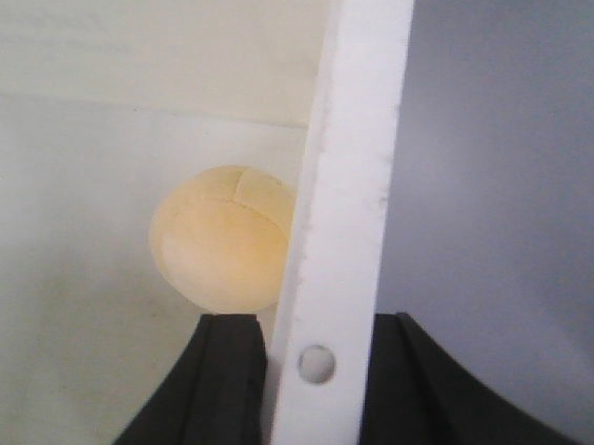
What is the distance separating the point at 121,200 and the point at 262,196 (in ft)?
0.418

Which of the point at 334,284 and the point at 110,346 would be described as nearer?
the point at 334,284

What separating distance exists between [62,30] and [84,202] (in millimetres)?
114

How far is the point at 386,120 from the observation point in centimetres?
10.2

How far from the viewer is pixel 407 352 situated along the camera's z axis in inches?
3.88

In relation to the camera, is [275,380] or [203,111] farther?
[203,111]

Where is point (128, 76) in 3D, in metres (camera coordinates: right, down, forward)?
(-0.100, -0.088, 0.312)

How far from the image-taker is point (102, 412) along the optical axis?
1.026 ft

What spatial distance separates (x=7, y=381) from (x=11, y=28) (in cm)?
20.6

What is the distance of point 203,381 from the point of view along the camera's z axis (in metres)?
0.092

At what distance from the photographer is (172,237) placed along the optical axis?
27.2 cm

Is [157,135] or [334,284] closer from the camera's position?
[334,284]

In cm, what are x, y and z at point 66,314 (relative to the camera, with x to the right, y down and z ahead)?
(-14.4, 5.8, 33.0)

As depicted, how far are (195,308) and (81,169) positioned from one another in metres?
0.124

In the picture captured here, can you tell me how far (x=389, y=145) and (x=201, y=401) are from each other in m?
0.057

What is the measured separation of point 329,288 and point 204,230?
0.592 ft

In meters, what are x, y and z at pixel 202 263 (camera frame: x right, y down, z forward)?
(-0.049, 0.021, 0.270)

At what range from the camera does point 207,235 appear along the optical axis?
264mm

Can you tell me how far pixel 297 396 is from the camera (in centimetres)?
8.4

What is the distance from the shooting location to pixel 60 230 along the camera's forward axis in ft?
1.127

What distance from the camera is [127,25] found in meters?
0.259
